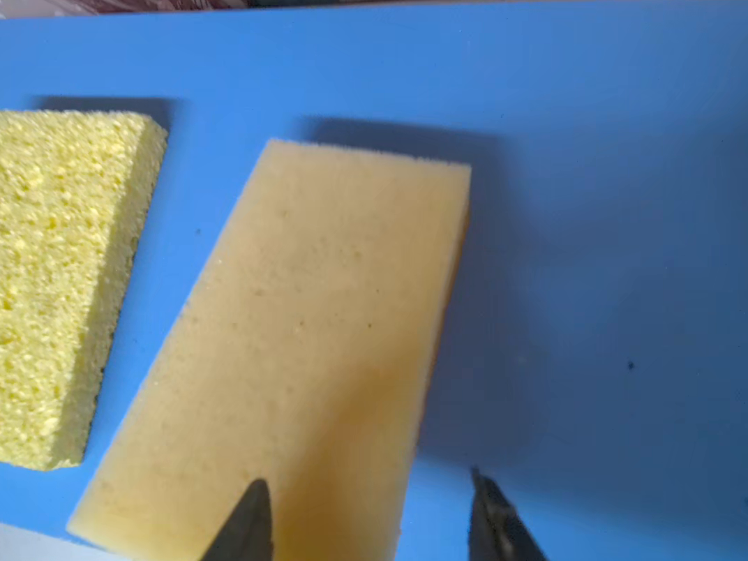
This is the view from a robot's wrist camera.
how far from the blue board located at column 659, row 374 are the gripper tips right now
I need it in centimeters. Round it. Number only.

9

